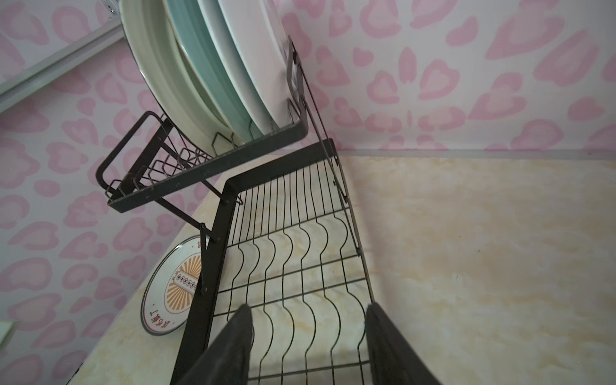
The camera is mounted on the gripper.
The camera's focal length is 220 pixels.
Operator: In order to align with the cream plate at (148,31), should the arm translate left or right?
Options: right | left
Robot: left
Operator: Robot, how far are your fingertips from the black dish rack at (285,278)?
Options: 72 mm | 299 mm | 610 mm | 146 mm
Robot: 299 mm
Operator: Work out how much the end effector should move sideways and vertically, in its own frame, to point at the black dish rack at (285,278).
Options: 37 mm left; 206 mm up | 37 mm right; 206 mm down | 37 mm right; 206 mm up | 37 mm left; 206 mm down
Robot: 37 mm left; 206 mm down
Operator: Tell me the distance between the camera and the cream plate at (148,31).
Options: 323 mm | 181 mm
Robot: 181 mm
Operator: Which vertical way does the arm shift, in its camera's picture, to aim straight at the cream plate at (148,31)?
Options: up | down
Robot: up
